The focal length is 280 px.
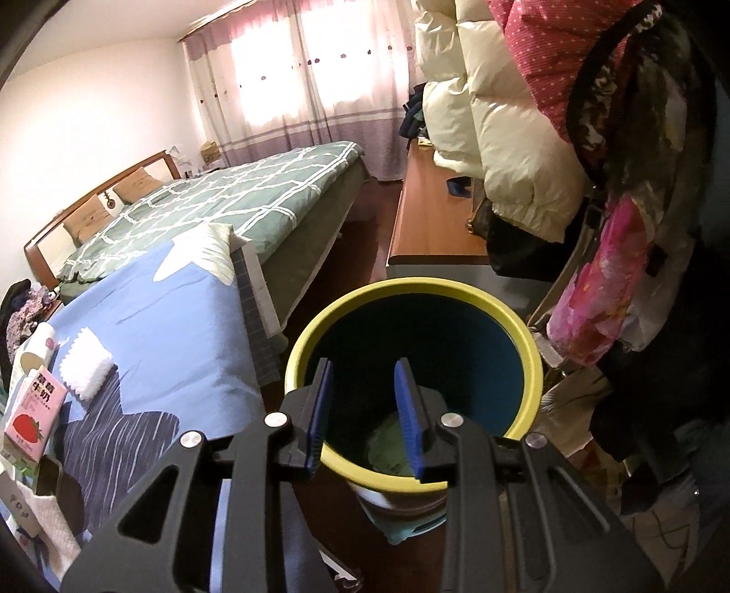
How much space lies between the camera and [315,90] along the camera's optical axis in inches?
90.26

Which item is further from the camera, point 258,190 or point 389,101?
point 389,101

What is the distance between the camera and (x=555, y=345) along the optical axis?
8.84 inches

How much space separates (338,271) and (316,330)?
1447mm

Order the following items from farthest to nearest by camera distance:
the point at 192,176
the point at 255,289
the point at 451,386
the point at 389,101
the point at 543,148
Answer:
the point at 192,176, the point at 389,101, the point at 255,289, the point at 451,386, the point at 543,148

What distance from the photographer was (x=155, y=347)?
0.230 meters

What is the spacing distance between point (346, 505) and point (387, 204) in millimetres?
2306

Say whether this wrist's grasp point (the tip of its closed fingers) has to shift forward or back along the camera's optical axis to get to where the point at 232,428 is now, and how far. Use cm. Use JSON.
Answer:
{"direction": "forward", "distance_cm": 3.8}

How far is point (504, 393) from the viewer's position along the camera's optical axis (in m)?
0.259

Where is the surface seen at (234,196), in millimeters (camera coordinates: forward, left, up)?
(1319, 680, 548)

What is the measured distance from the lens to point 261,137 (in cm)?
272.4

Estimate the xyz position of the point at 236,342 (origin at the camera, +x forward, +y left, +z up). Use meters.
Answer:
(0.249, 0.121, -0.042)

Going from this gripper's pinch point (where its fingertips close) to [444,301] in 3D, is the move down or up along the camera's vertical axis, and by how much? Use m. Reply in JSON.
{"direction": "up", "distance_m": 0.034}

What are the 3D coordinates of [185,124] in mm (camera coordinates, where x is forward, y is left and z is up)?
(2456, 2196, 2160)

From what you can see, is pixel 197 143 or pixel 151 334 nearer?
pixel 151 334

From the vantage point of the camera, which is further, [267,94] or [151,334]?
[267,94]

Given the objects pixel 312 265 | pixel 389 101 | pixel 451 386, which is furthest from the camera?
pixel 389 101

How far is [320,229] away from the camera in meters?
1.311

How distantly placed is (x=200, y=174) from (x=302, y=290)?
233.9 cm

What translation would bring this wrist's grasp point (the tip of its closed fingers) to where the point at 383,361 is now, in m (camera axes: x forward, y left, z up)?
(0.242, -0.027, -0.047)

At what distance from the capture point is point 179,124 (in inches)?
93.43

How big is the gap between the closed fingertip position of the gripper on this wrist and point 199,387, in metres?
0.151

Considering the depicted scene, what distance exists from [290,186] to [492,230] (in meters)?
1.035

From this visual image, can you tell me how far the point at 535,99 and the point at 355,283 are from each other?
1498mm

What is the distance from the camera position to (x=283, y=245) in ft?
3.256

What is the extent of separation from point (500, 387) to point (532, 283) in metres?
0.389

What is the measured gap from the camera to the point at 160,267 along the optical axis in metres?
0.347
